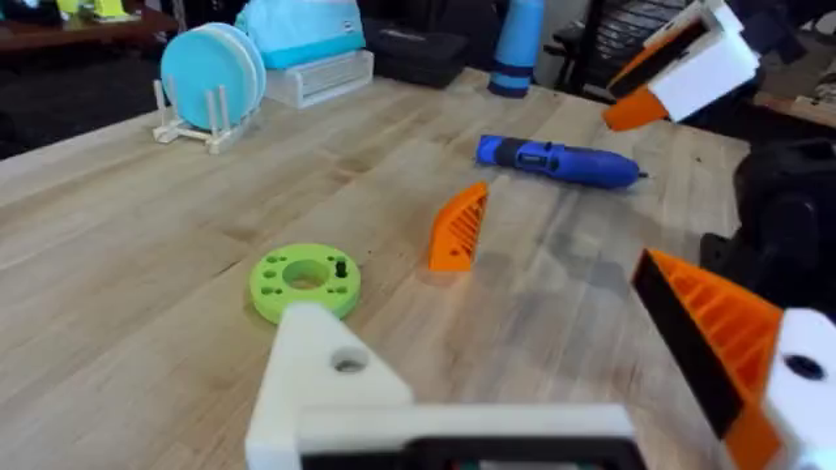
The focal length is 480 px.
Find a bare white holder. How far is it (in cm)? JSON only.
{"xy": [222, 136], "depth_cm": 58.1}
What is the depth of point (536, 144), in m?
0.61
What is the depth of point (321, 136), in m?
0.65
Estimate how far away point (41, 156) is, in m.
0.53
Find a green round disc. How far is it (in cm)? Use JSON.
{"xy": [306, 272], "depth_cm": 41.0}
